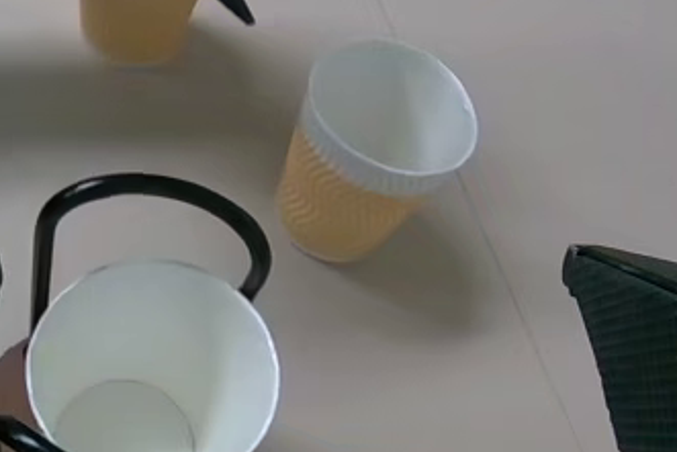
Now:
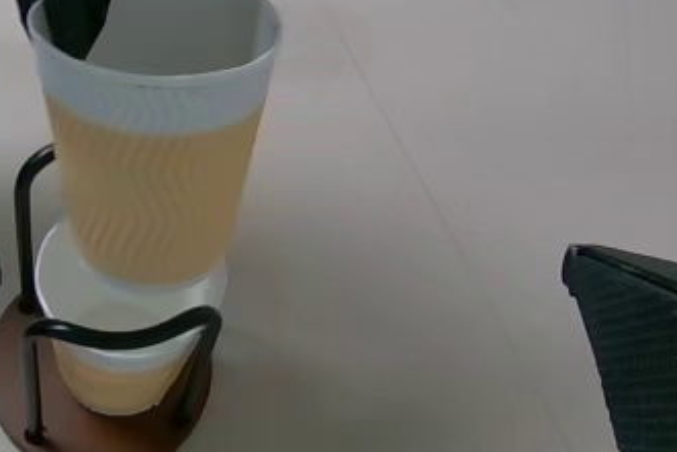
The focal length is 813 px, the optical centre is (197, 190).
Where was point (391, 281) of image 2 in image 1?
[453, 369]
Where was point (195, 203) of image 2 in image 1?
moved
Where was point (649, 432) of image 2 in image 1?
on the gripper
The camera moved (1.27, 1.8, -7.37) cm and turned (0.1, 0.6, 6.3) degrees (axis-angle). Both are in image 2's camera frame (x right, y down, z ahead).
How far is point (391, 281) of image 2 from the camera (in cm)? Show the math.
Same point in image 1: (453, 369)
Lens distortion: small
With the camera's turn undone = (453, 369) rotated by (-0.1, -0.6, -6.3) degrees = (462, 341)
Disparity in x = 462 - 391 = 71 px
Pixels from centre = 462 - 197 = 265 px
Depth = (focal length * move right - pixels from centre * move ahead) / disparity = (813 * 1.27 - 265 * (-7.37)) / 71 = (1032.51 - (-1953.05)) / 71 = 2985.56 / 71 = 42.1 cm
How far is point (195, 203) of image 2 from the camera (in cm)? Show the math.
Same point in image 1: it moved, so can't triangulate
Depth ≈ 24.5 cm
